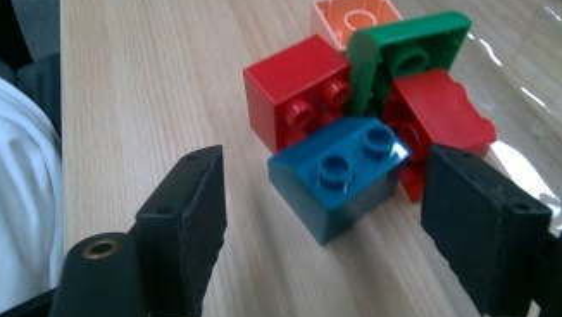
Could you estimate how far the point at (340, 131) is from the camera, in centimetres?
around 11.8 centimetres
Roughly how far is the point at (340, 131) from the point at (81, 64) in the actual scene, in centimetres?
around 12.6 centimetres
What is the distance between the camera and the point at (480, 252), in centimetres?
around 7.3 centimetres
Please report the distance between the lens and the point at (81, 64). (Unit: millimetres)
around 171 millimetres
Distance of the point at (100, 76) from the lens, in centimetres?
around 16.7 centimetres
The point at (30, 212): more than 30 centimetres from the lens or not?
no
